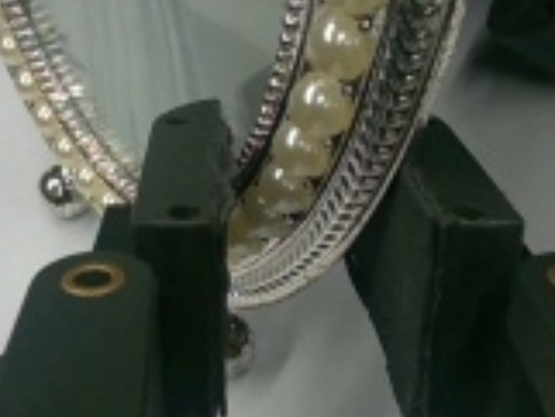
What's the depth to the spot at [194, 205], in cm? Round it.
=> 8 cm
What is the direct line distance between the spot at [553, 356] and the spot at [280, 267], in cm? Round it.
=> 4 cm
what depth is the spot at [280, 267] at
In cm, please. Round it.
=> 10 cm
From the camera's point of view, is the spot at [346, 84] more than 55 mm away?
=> Yes
